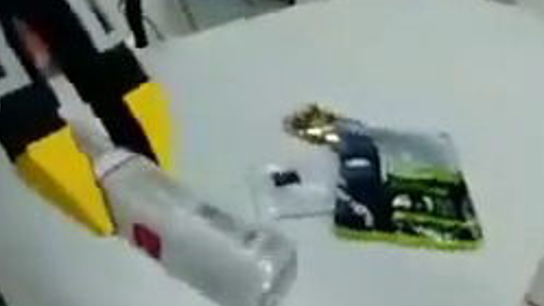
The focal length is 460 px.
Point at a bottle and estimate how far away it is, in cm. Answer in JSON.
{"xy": [237, 263], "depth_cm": 15.5}
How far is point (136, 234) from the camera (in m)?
0.177
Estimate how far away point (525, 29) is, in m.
0.719
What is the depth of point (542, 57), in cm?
59.4
